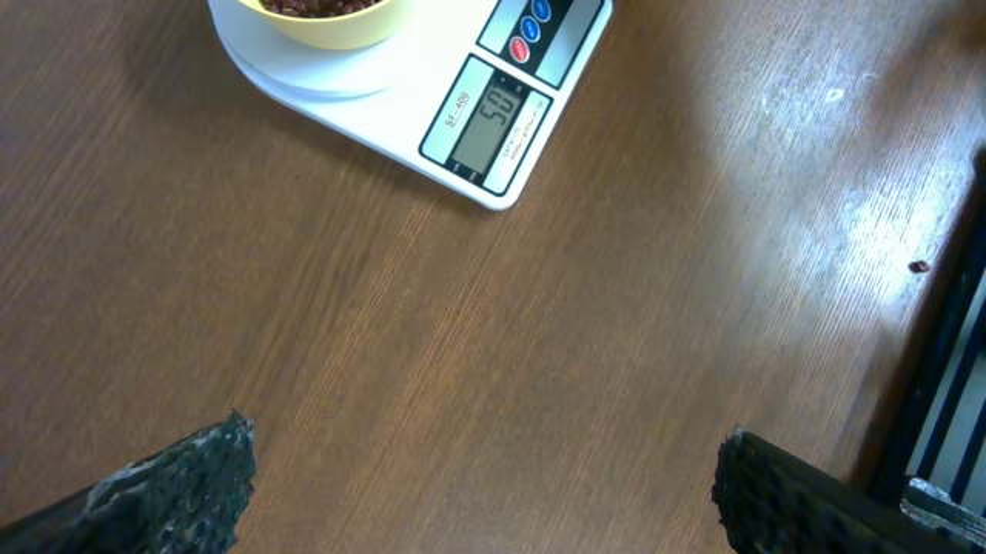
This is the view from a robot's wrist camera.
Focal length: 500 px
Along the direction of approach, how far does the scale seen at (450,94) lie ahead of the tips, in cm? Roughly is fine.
23 centimeters
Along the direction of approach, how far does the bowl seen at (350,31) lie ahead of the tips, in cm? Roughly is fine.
19 centimeters
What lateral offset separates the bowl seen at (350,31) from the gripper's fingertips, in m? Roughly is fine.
0.07 meters left
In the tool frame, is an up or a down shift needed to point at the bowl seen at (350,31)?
up
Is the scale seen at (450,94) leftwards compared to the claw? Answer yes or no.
yes
